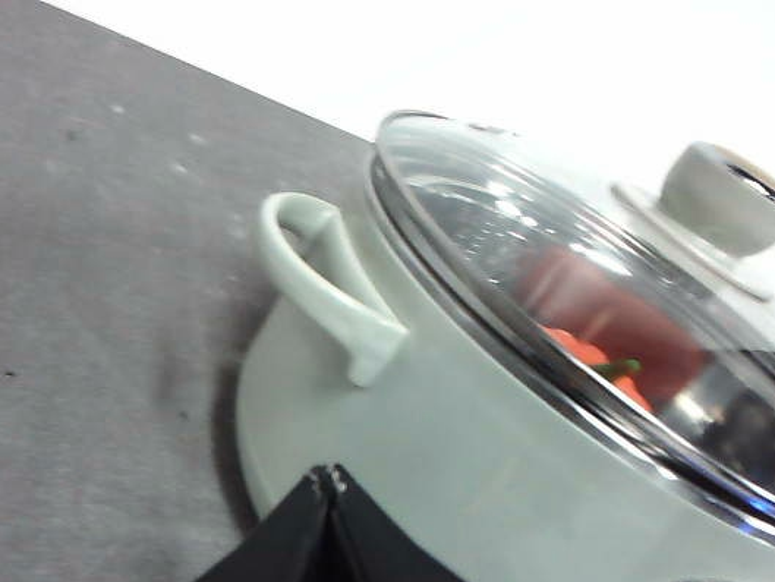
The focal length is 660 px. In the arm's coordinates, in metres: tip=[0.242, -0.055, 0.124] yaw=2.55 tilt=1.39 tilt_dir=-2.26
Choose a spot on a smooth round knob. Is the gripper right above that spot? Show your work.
Smooth round knob: at (724, 200)
Spot straight below the gripper: below the picture
Error right in the picture ≈ 0.110 m
Error up in the picture ≈ 0.115 m
Picture right, in the arm's axes = (cos(yaw), sin(yaw)) = (cos(2.55), sin(2.55)) = (-0.830, 0.558)
Picture up, in the arm's axes = (-sin(yaw), cos(yaw)) = (-0.558, -0.830)
Move = error right × picture right + error up × picture up = 0.110 × (-0.830, 0.558) + 0.115 × (-0.558, -0.830) = (-0.155, -0.034) m
Goal = tip + move = (0.242, -0.055) + (-0.155, -0.034) = (0.087, -0.089) m
Distance to move = √((-0.155)² + (-0.034)²) = 0.159 m
Lined up (within 0.02 m)? 0.159 ≥ 0.02, so no
